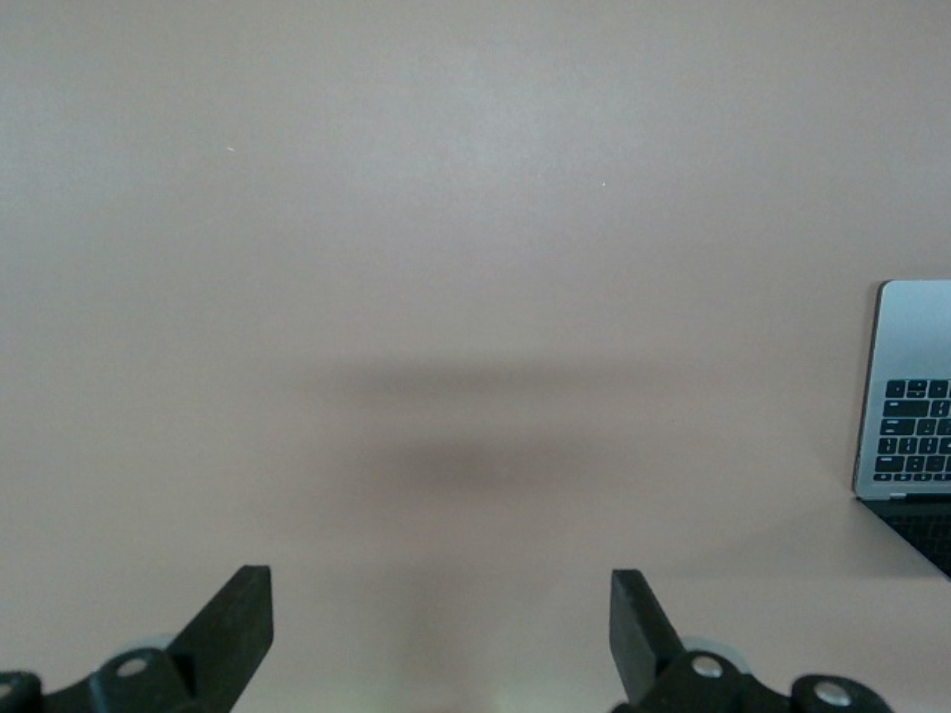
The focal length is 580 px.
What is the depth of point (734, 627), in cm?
59.1
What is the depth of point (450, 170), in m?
0.505
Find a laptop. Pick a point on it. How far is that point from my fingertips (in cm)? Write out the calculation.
Where the fingertips would meet: at (443, 580), depth ≈ 16.4 cm
Laptop: at (902, 461), depth ≈ 54.3 cm
Ahead = object depth - fingertip depth = 54.3 - 16.4 = 37.9 cm
Right of the fingertips ≈ 41.3 cm
Down from the fingertips ≈ 3.1 cm
Straight-line distance = √(ahead² + right² + down²) = √(37.9² + 41.3² + 3.1²) = 56.1 cm
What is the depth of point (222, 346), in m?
0.544
